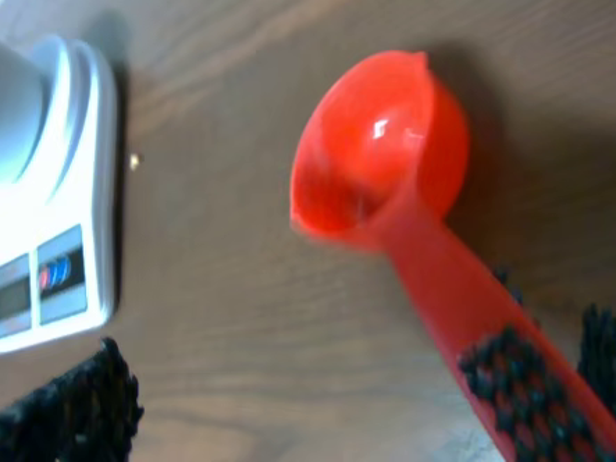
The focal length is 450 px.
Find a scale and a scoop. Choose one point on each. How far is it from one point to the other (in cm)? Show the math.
Scale: pixel (46, 212), depth ≈ 29.9 cm
Scoop: pixel (383, 146), depth ≈ 16.6 cm
Gap across the image ≈ 21.4 cm
Depth gap = 29.9 − 16.6 = 13.3 cm
Straight-line distance = √(gap across the image² + depth gap²) = √(21.4² + 13.3²) = 25.2 cm
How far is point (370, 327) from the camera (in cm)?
16.7
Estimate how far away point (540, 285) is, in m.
0.14
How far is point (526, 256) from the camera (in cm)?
14.1
